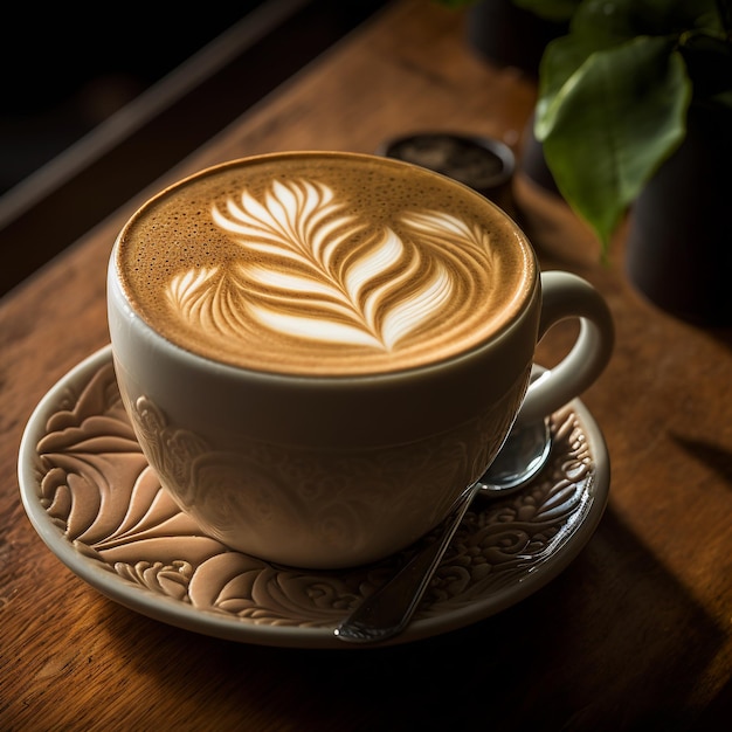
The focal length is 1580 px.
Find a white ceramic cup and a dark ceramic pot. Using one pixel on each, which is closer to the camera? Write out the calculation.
White ceramic cup: pixel (343, 423), depth ≈ 37.0 cm
Dark ceramic pot: pixel (460, 160), depth ≈ 58.3 cm
Comparison: 37.0 < 58.3
Closer to the camera: white ceramic cup
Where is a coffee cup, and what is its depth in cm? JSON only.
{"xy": [332, 349], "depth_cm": 38.2}
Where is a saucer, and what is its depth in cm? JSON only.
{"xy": [262, 594], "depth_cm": 40.2}
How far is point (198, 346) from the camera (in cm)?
37.6
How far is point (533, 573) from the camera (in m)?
0.402
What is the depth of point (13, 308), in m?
0.523
